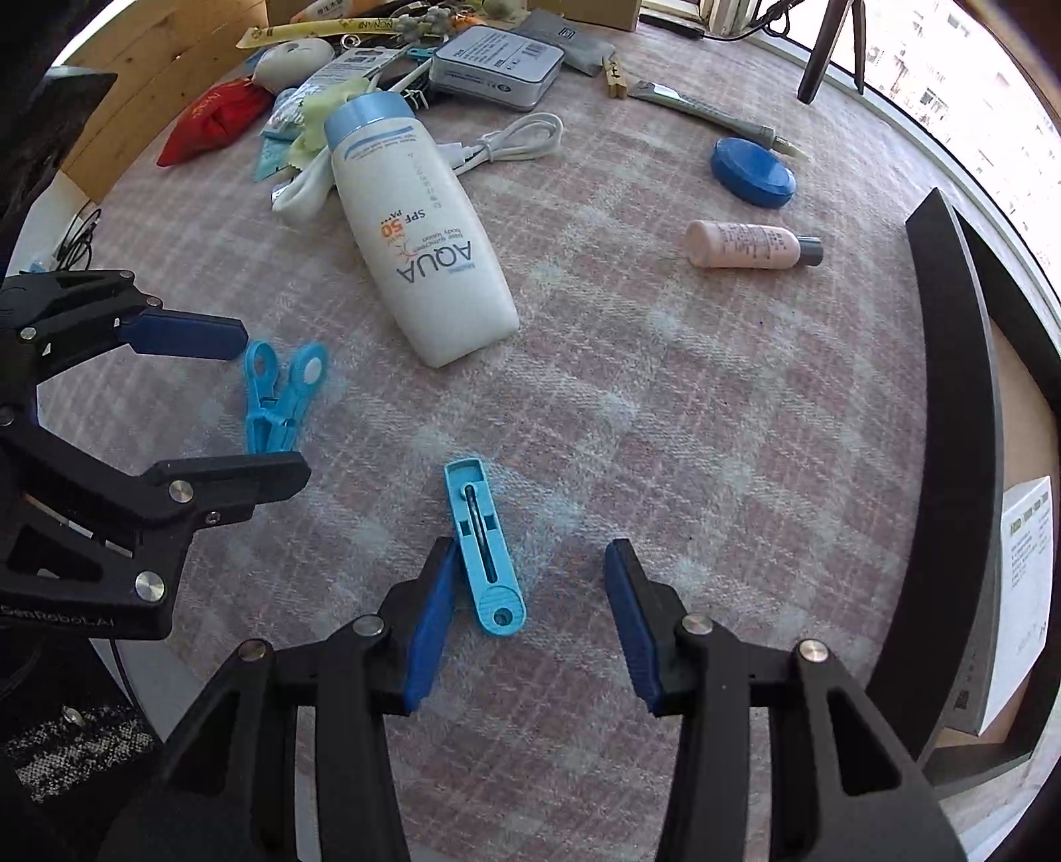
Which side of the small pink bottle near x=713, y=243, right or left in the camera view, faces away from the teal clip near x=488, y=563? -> right
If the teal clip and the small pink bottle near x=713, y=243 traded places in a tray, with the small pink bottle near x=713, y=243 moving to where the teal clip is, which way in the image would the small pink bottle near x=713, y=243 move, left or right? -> left
